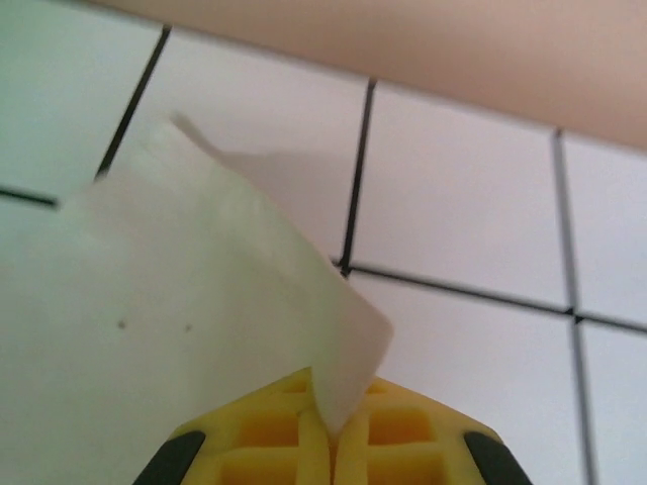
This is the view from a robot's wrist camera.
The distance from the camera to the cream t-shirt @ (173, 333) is 13.7 centimeters.
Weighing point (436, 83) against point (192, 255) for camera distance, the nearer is point (192, 255).
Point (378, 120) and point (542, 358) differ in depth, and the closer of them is point (542, 358).
